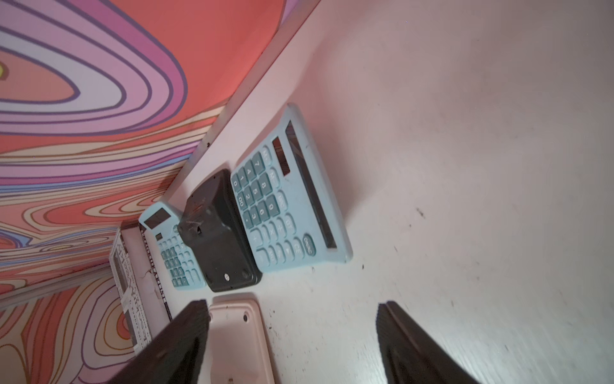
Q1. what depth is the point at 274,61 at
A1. About 9.4 inches

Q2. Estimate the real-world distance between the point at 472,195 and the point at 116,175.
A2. About 18.1 inches

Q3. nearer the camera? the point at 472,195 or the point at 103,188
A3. The point at 472,195

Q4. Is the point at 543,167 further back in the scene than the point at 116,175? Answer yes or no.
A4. No

